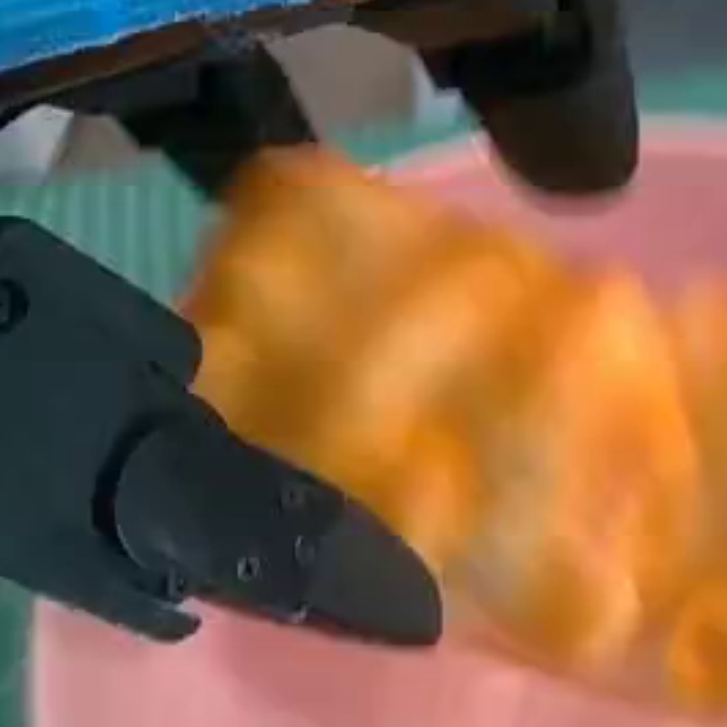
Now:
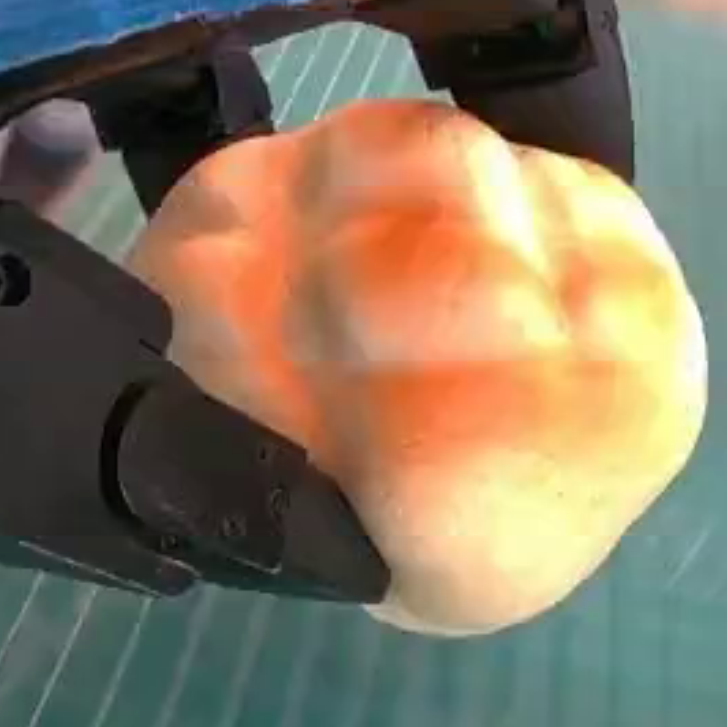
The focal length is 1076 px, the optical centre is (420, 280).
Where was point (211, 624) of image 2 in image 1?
out of view
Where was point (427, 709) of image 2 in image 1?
out of view
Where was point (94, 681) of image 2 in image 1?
out of view
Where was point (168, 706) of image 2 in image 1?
out of view
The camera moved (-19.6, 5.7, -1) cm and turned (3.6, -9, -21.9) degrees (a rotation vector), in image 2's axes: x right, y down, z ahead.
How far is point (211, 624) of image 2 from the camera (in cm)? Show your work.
In image 1: out of view, so can't triangulate
Estimated depth ≈ 17.7 cm
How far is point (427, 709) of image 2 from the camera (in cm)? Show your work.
In image 1: out of view, so can't triangulate
Estimated depth ≈ 17.2 cm
